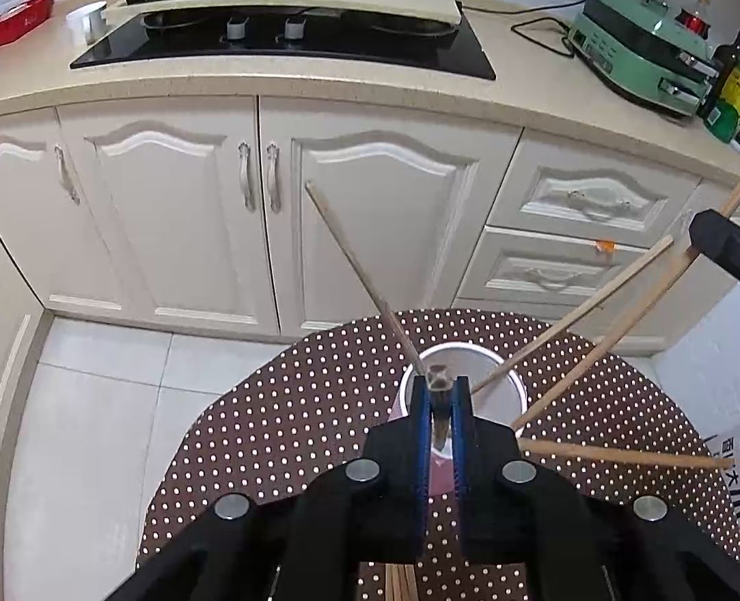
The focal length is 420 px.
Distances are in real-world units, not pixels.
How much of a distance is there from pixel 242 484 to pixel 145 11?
723 mm

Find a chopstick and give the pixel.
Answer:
[438,375]

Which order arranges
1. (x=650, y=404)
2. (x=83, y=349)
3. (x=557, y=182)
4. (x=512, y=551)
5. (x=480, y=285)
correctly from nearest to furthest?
(x=512, y=551) < (x=650, y=404) < (x=557, y=182) < (x=480, y=285) < (x=83, y=349)

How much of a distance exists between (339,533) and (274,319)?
3.230 feet

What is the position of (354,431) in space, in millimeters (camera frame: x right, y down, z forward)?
(-14, 107, 333)

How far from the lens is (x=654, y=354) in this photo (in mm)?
1184

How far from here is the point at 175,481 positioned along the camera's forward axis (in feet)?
0.952

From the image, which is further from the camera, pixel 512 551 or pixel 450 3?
pixel 450 3

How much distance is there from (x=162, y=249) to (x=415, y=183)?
544 millimetres

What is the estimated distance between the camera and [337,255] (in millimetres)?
820

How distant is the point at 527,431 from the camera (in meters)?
0.341

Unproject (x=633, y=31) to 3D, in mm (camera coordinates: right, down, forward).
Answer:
(466, -506, 549)

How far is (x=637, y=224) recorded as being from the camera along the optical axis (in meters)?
0.709

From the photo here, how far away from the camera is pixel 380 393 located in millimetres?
355

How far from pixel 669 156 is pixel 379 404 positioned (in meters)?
0.643

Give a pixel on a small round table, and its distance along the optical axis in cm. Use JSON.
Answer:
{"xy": [272, 410], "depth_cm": 33.7}

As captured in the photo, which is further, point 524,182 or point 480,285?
point 480,285

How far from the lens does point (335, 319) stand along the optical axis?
1.011m

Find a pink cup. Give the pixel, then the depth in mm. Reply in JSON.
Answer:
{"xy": [510, 393], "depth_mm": 251}

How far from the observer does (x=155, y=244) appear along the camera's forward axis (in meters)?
0.804
